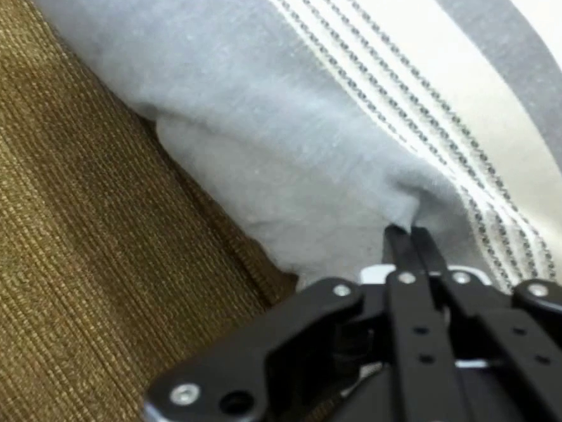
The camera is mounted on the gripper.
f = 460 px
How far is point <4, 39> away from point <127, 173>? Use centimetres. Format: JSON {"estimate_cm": 10.3}
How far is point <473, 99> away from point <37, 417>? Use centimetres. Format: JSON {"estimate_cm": 26.3}
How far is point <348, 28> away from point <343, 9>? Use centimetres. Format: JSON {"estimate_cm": 0.7}
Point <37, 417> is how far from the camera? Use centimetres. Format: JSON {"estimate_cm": 25.6}
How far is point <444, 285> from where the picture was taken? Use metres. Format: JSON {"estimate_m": 0.123}
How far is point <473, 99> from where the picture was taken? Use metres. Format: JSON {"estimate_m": 0.150}
